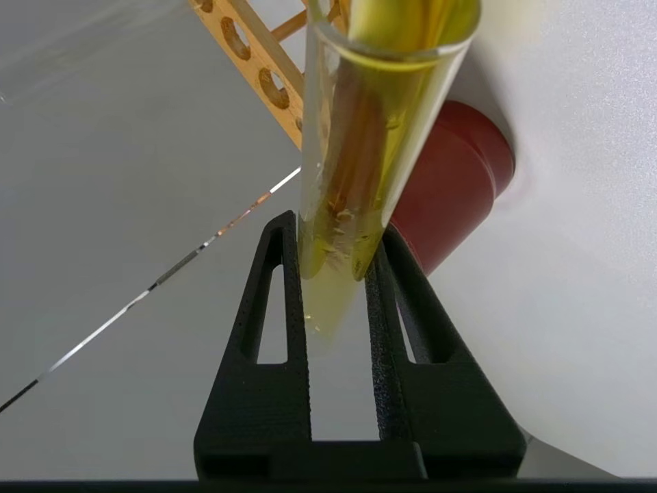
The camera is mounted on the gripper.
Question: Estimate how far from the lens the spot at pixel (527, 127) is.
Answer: 23.8 centimetres

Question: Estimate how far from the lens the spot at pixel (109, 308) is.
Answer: 38.5 centimetres

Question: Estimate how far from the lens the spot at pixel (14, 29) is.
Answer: 35.7 centimetres

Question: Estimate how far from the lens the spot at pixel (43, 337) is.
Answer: 36.7 centimetres

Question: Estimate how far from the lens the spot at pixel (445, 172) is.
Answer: 23.5 centimetres

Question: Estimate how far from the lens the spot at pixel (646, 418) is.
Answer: 33.4 centimetres

